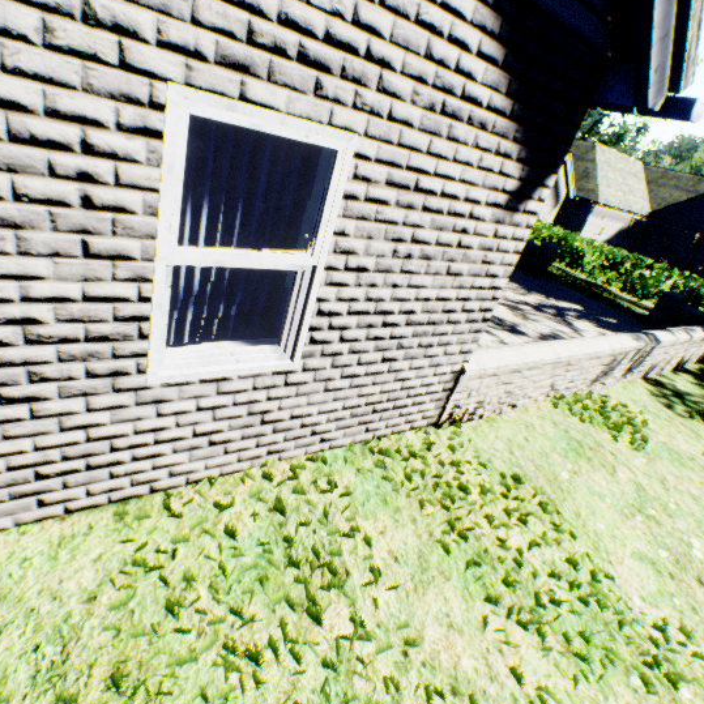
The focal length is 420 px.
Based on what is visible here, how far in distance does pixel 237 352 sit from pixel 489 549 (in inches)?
99.3

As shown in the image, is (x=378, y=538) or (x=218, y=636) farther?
(x=378, y=538)

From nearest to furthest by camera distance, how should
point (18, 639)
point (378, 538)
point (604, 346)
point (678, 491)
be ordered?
point (18, 639) < point (378, 538) < point (678, 491) < point (604, 346)

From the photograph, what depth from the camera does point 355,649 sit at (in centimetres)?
248

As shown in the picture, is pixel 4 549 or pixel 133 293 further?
pixel 4 549

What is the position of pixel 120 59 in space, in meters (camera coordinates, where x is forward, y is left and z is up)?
(1.58, 0.93, 1.18)

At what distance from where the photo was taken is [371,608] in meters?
2.70

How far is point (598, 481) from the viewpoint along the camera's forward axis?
4720 mm

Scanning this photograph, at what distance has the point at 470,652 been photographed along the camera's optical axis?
2.74 metres

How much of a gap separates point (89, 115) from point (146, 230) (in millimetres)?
524

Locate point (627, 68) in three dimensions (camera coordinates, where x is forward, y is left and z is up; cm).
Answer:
(310, -201, 208)

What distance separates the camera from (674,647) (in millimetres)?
3287

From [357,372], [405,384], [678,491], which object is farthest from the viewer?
[678,491]

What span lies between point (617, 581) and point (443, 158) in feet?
12.0

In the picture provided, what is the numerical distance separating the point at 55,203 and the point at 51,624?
2101 millimetres

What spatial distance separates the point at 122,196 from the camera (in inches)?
72.5

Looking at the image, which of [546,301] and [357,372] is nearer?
[357,372]

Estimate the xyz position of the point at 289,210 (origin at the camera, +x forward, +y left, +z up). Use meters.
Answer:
(2.68, 0.42, 0.93)

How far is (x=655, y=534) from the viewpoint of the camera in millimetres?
4228

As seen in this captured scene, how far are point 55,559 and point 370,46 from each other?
337cm

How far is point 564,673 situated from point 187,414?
2.90 meters

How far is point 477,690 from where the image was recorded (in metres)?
2.57

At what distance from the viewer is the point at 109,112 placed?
1.65 m
